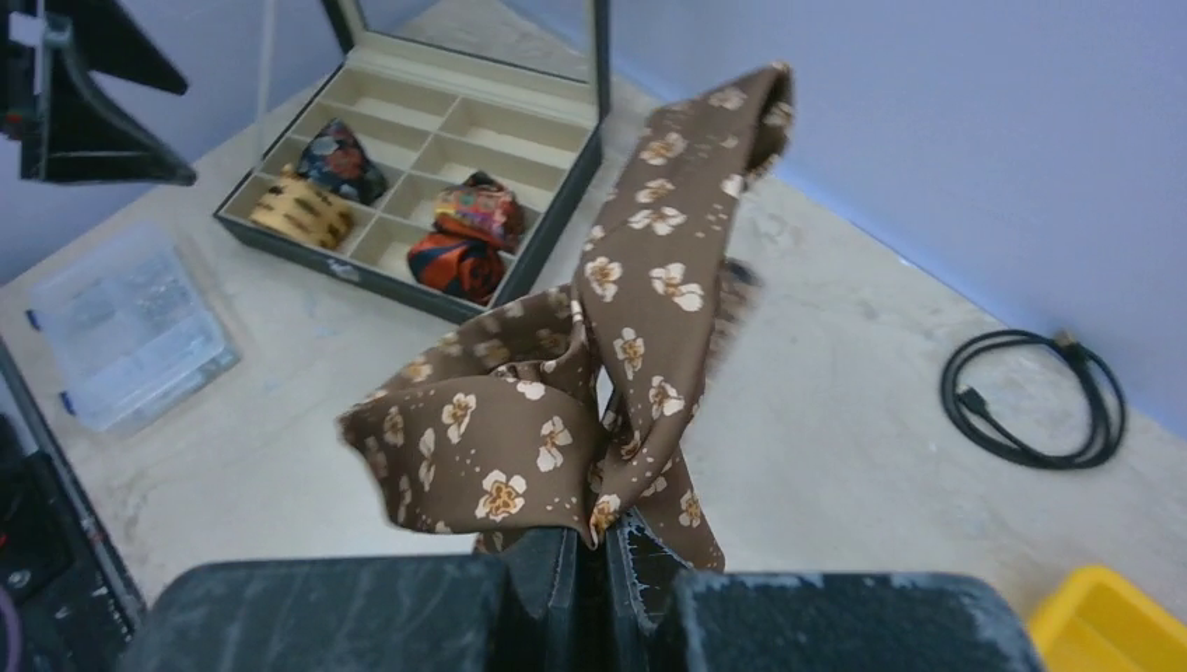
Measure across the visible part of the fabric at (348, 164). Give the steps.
Physical span ≈ 5.9 cm
Edges: (325, 188), (364, 150)
Span in the image = sqrt((364 - 325)^2 + (188 - 150)^2) = 54 px
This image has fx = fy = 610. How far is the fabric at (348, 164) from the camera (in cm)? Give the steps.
Distance from the camera = focal length * physical span / span in the image = 610 * 5.9 / 54 = 66.6 cm
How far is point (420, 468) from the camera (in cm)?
11.6
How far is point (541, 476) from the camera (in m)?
0.104
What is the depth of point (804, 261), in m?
0.599
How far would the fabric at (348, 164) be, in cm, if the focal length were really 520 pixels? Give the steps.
Distance from the camera = focal length * physical span / span in the image = 520 * 5.9 / 54 = 56.8 cm
